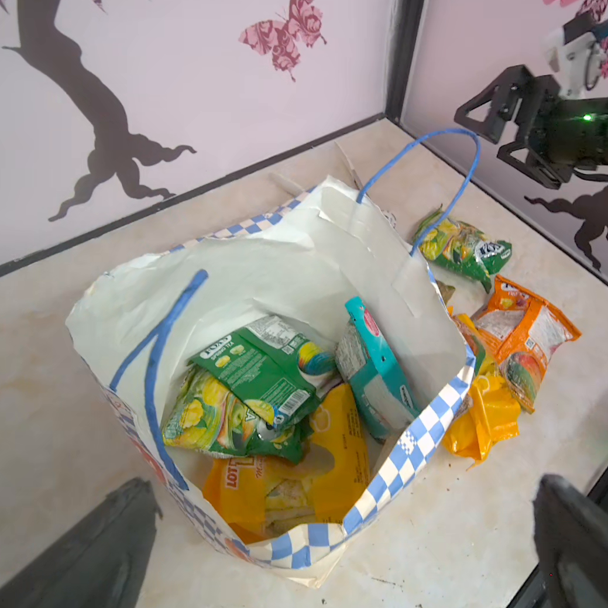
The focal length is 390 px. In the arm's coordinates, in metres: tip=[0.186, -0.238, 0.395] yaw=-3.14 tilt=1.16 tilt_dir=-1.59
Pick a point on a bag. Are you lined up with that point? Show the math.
Bag: pixel (319, 252)
Spot straight below the gripper: (313, 598)
Offset right in the image ~ -0.005 m
Offset up in the image ~ 0.286 m
Image right, in the arm's axes = (cos(yaw), sin(yaw)) = (cos(-3.14), sin(-3.14)) = (-1.000, -0.002)
Image up, in the arm's axes = (-sin(yaw), cos(yaw)) = (0.002, -1.000)
Move = offset right * image right + offset up * image up = -0.005 * (-1.000, -0.002) + 0.286 * (0.002, -1.000) = (0.006, -0.286) m
New position = tip + move = (0.186, -0.238) + (0.006, -0.286) = (0.192, -0.524) m
Distance to move = sqrt(0.006**2 + (-0.286)**2) = 0.286 m
Lined up (within 0.02 m)? 0.286 >= 0.02, so no
